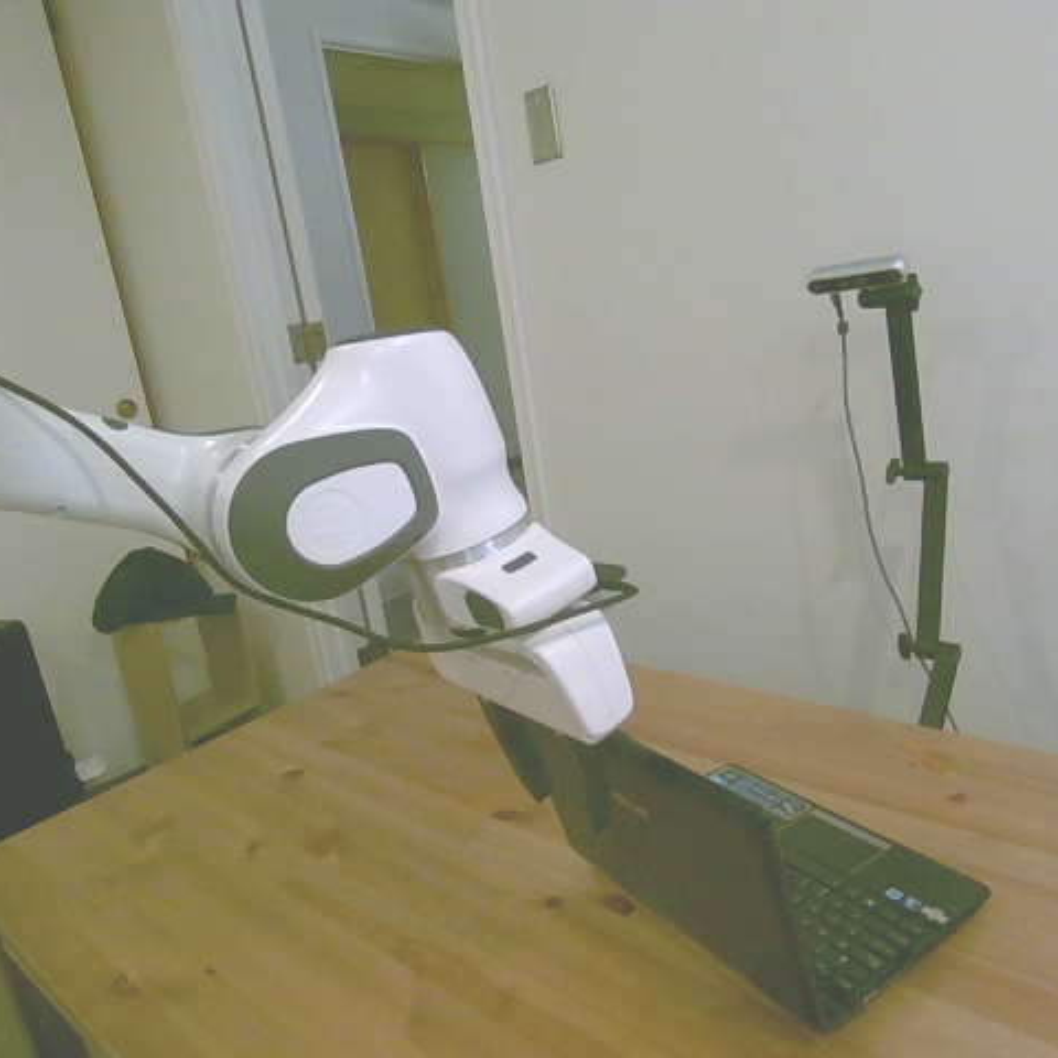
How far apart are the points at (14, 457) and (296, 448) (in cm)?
15.2
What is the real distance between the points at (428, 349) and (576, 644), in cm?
18.6
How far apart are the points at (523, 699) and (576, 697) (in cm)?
7.1
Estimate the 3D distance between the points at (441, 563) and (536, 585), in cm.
6.2
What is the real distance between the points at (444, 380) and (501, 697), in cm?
21.6
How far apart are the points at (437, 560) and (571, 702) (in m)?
0.114
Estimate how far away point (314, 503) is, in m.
0.441
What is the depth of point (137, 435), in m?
0.507
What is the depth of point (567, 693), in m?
0.490
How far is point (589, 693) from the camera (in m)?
0.494
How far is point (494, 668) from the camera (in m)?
0.566
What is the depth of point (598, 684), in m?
0.497
